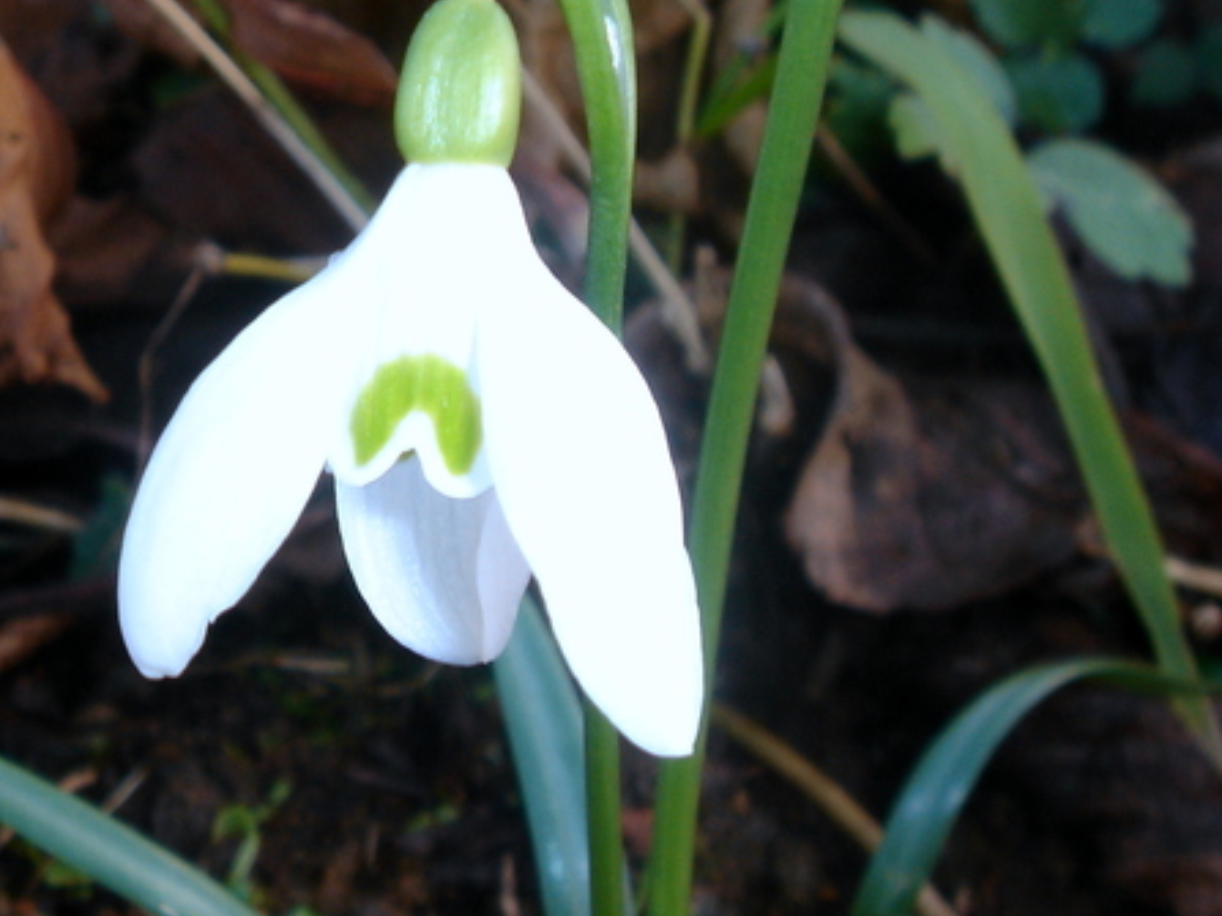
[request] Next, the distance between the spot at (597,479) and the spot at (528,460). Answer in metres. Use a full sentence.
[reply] The actual distance between the spot at (597,479) and the spot at (528,460) is close to 0.002 m.
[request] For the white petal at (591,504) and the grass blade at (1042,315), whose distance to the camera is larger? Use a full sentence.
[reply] Comparing the grass blade at (1042,315) and the white petal at (591,504), the more distant object is the grass blade.
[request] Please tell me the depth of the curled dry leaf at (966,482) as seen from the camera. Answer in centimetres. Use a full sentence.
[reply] The curled dry leaf at (966,482) appears at a camera distance of 10.9 cm.
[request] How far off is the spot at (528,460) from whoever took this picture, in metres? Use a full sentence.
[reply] In camera coordinates, the spot at (528,460) has a depth of 0.057 m.
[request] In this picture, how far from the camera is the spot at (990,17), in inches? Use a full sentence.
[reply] In this image, the depth of the spot at (990,17) is roughly 4.8 in.
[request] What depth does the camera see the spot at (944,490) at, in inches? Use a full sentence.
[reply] The spot at (944,490) lies at roughly 4.3 in from the camera.
